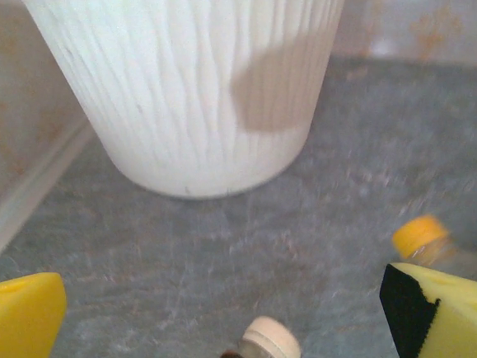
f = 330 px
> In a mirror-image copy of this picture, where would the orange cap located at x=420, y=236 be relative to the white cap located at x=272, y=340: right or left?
left
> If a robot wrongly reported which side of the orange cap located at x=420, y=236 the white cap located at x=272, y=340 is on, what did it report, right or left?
right
